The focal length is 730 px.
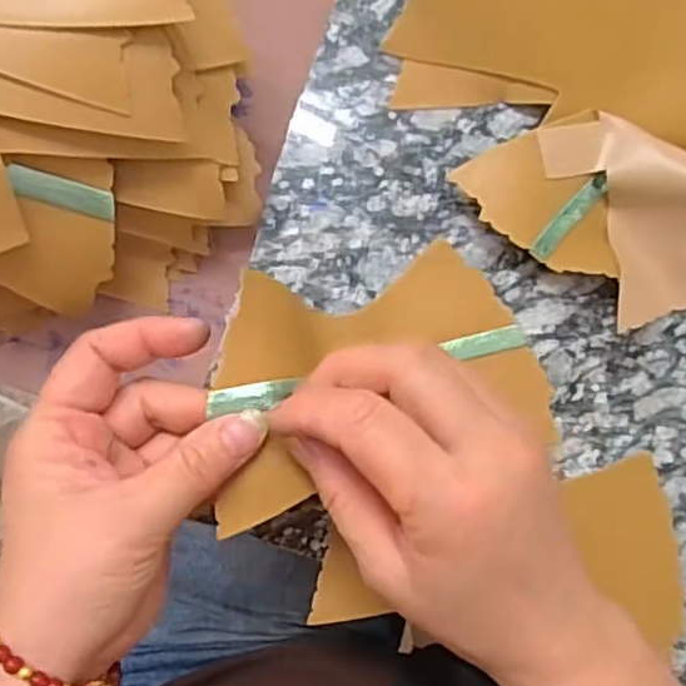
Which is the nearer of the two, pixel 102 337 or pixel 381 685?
pixel 102 337

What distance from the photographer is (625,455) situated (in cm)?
33.2

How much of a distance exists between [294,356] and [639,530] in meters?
0.182

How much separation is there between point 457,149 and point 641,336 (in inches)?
4.61

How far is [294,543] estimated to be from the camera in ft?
1.032

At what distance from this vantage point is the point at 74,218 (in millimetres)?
279

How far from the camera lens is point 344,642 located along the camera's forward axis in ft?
1.326

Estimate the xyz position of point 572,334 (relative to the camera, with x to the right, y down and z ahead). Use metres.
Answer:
(0.103, -0.002, 0.333)

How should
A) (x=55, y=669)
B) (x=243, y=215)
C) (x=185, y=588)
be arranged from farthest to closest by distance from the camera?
(x=185, y=588) > (x=243, y=215) > (x=55, y=669)

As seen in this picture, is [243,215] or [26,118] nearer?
[26,118]

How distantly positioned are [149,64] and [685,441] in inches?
10.73

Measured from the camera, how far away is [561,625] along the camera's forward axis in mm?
236

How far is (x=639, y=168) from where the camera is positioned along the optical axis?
319 mm

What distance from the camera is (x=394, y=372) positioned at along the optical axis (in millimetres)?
233

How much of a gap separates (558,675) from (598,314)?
6.47 inches

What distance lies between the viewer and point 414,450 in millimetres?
217

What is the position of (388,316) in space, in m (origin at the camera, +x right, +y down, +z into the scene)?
(0.020, -0.010, 0.320)

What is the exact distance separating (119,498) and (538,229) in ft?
0.663

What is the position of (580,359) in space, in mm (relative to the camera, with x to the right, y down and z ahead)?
(107, 9, 333)

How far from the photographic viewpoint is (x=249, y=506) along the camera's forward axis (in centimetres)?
27.1

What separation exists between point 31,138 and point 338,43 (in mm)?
139

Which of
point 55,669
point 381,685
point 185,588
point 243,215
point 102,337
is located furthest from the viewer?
point 185,588

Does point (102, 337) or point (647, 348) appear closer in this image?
point (102, 337)
